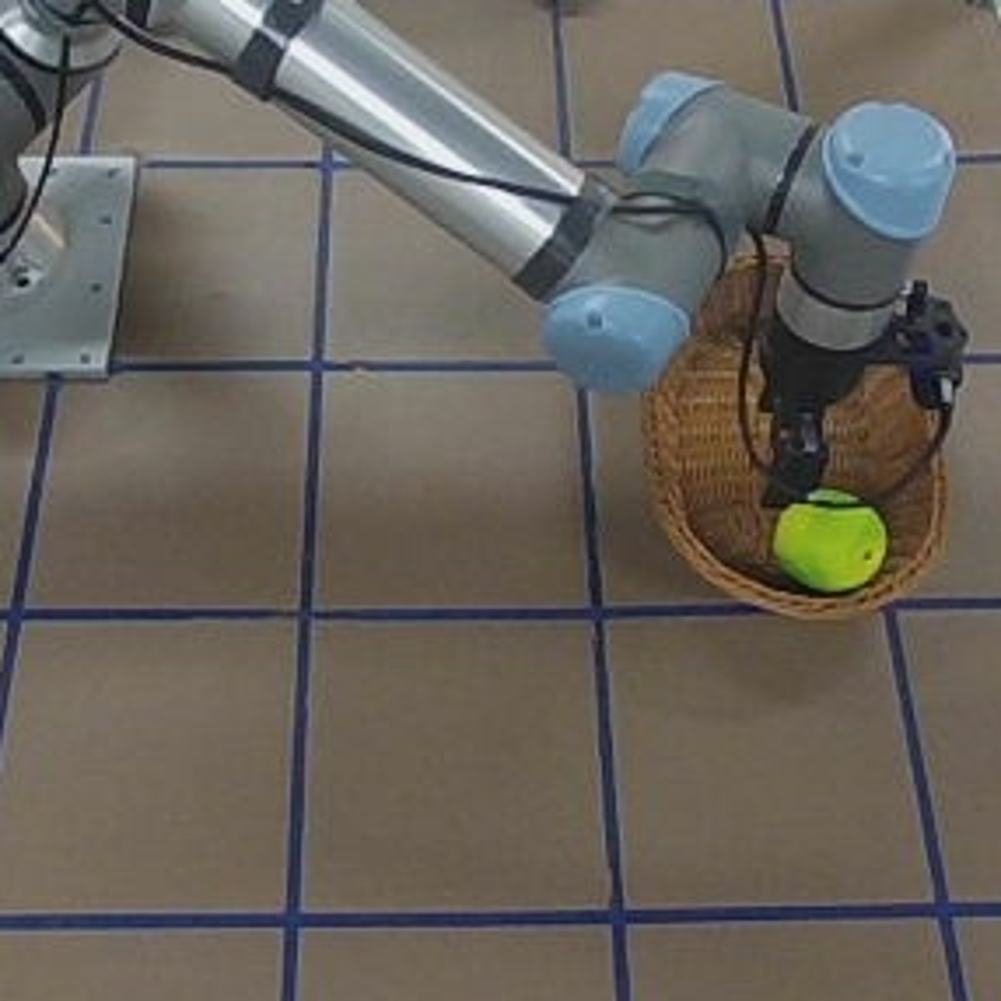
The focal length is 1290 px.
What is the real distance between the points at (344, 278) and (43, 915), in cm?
60.8
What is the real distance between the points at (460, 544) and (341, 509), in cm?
10.8
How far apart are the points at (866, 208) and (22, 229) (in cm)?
72.8
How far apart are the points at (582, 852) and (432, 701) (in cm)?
16.3
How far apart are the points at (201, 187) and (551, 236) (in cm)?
65.7
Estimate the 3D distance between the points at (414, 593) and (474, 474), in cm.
12.2
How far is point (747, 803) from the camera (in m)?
0.98
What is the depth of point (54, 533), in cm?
109.9
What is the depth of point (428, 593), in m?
1.07
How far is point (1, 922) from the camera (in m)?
0.95
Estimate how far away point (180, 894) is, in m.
0.95
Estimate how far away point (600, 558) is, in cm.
108.8
